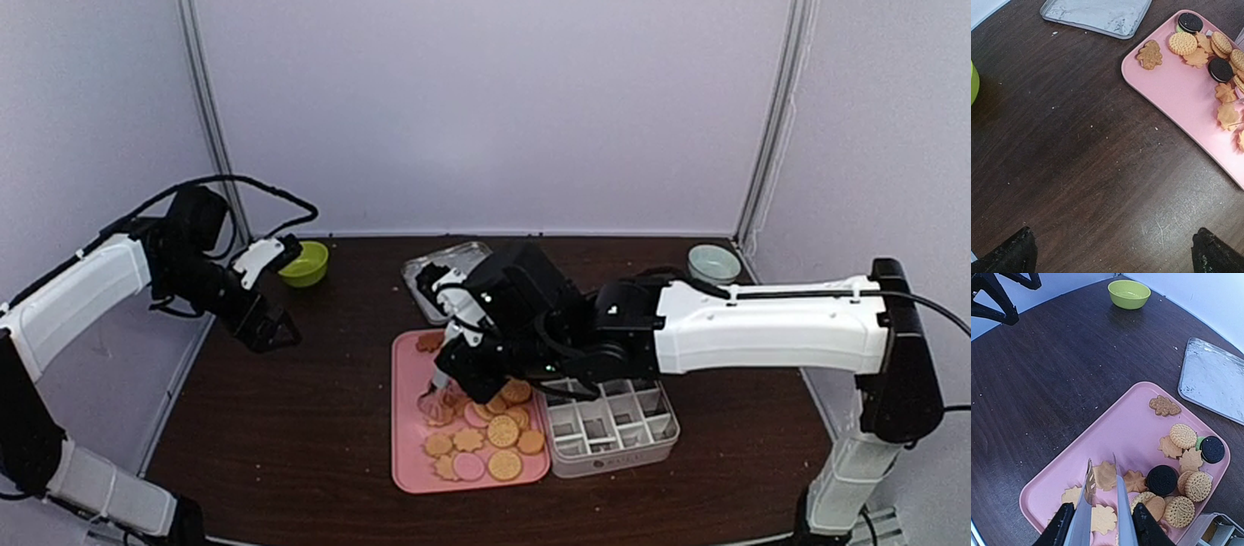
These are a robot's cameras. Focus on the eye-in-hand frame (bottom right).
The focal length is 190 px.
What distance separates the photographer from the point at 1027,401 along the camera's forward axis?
327 mm

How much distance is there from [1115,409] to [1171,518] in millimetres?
196

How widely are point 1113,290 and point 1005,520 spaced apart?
574 mm

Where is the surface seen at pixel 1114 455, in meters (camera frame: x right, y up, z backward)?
(0.011, -0.071, -0.289)

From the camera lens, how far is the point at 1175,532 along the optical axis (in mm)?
233

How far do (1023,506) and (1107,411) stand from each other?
198 millimetres

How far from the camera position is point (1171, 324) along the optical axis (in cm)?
45.4

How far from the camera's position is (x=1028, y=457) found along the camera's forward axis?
28.2 centimetres

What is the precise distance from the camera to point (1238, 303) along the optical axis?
375 mm

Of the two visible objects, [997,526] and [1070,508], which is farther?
[997,526]

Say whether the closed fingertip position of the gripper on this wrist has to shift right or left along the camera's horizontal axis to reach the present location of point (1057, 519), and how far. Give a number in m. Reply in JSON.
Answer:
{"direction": "left", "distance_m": 0.019}

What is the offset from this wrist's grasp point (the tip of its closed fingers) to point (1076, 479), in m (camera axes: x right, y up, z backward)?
(-0.043, -0.050, -0.177)

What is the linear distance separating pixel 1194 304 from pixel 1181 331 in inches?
5.93

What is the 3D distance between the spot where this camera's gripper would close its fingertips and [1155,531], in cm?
3.6

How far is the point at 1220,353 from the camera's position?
1.347ft

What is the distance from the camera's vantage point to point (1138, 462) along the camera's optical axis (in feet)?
0.94

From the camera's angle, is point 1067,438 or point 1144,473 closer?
point 1144,473

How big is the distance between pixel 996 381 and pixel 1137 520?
0.38m

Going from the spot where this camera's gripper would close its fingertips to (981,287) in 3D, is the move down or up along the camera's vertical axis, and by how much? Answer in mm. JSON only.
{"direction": "up", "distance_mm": 170}

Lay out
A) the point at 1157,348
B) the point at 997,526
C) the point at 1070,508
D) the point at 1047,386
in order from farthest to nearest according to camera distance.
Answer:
1. the point at 1157,348
2. the point at 1047,386
3. the point at 997,526
4. the point at 1070,508

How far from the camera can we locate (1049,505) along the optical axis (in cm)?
24.8

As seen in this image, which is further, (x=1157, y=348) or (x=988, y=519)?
(x=1157, y=348)

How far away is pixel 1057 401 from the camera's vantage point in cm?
33.0

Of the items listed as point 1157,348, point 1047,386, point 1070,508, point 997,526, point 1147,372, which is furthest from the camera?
point 1157,348

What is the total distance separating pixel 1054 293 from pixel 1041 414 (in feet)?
1.40

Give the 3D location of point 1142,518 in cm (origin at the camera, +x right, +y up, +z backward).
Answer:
(1.5, -4.7, -7.4)

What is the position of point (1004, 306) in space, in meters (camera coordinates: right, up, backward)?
(-0.108, 0.109, -0.164)
